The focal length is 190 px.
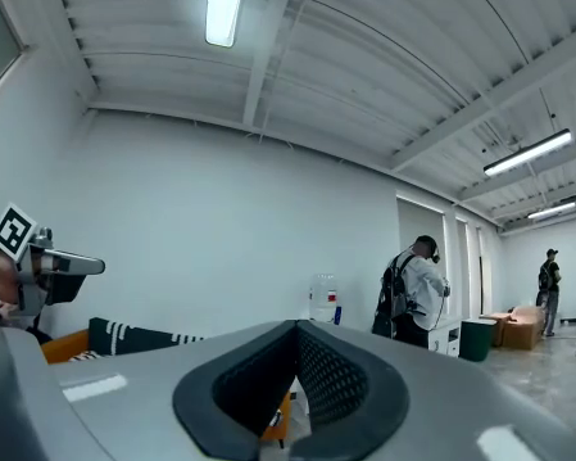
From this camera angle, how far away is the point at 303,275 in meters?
1.875

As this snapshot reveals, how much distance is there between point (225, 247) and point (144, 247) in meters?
0.727

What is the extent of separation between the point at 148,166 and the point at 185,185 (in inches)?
17.76

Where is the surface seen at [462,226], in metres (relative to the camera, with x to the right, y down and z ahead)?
(3.821, -0.064, 3.376)

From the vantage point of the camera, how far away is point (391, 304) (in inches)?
61.92

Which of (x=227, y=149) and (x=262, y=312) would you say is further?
(x=227, y=149)

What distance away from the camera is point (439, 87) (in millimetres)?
1224

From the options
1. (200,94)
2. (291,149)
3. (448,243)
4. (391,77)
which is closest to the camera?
(391,77)

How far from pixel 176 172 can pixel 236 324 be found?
152.3 centimetres

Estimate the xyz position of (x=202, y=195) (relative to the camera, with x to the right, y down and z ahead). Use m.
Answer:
(-0.815, -0.325, 1.750)

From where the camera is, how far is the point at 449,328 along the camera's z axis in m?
1.800

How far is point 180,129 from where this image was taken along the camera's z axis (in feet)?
5.942

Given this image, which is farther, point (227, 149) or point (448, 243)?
point (448, 243)

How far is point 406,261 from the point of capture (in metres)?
1.587

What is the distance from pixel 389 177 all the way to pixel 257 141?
1926 millimetres

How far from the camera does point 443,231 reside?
3028mm

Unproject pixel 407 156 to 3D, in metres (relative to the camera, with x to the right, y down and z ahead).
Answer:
(1.480, -0.925, 2.087)

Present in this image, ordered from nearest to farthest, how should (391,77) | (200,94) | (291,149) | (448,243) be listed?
(391,77) → (200,94) → (291,149) → (448,243)

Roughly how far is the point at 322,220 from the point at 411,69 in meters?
1.658

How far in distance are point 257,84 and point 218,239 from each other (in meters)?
1.374

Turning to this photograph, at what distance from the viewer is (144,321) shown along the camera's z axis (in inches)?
53.85

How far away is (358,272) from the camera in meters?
2.075

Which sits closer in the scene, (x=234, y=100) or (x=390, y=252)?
(x=234, y=100)
